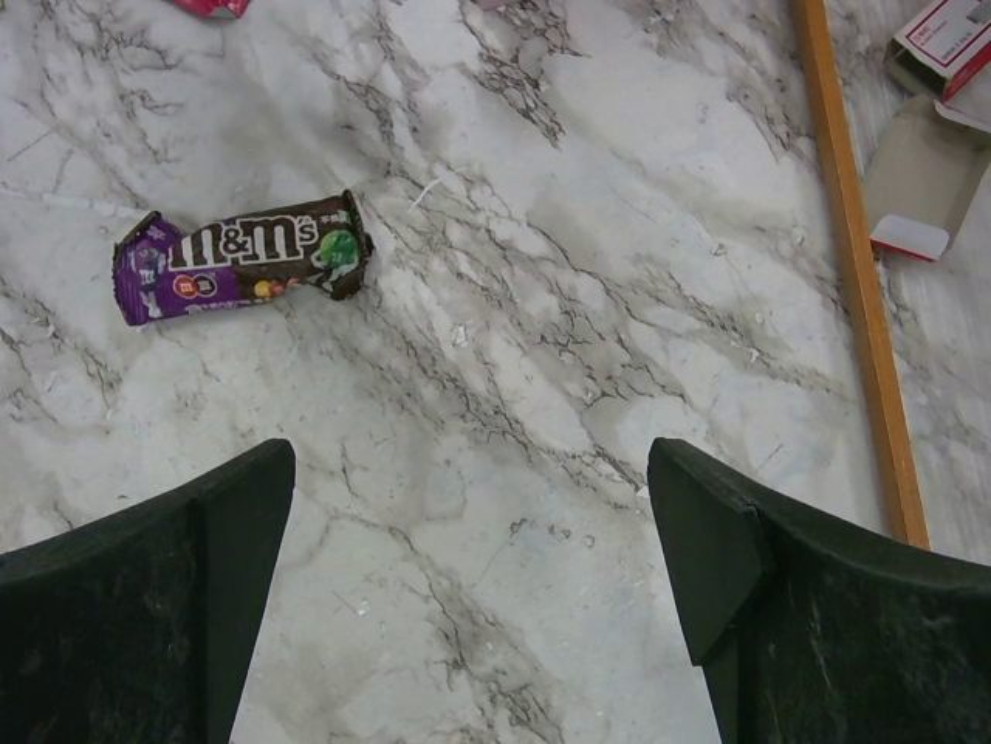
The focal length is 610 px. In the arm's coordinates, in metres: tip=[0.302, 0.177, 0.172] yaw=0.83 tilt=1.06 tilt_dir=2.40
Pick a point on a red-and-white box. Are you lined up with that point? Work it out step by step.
Red-and-white box: pixel (940, 50)
Going straight down, the gripper lands at: (476, 468)
Offset right in the image ≈ 0.239 m
Offset up in the image ≈ 0.211 m
Image right, in the arm's axes = (cos(yaw), sin(yaw)) = (cos(0.83), sin(0.83)) = (0.675, 0.738)
Image up, in the arm's axes = (-sin(yaw), cos(yaw)) = (-0.738, 0.675)
Move = offset right * image right + offset up * image up = 0.239 * (0.675, 0.738) + 0.211 * (-0.738, 0.675) = (0.006, 0.319) m
New position = tip + move = (0.302, 0.177) + (0.006, 0.319) = (0.308, 0.496) m
Length of the move = sqrt(0.006^2 + 0.319^2) = 0.319 m
Lined up (within 0.02 m)? 0.319 >= 0.02, so no
